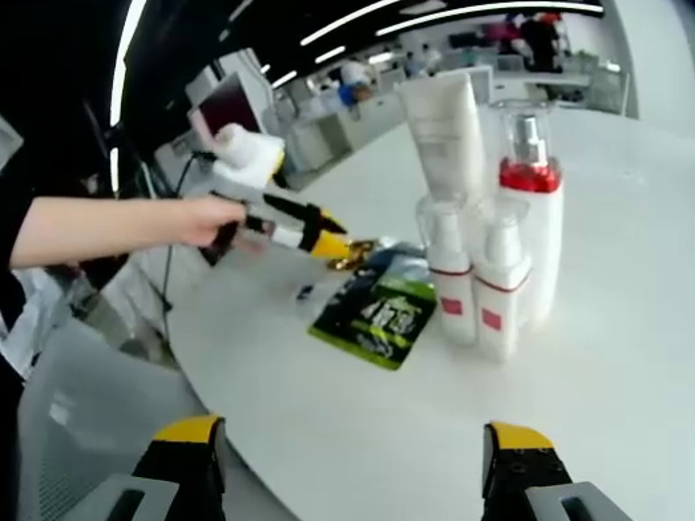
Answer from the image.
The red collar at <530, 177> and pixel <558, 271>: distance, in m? ~0.144 m
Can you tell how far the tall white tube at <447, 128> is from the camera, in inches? ~5.7 in
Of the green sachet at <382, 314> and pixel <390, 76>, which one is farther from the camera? pixel <390, 76>
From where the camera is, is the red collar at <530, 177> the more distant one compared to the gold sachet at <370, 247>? nope
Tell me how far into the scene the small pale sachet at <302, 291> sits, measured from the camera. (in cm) ~34.5 cm
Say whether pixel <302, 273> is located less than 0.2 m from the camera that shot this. nope
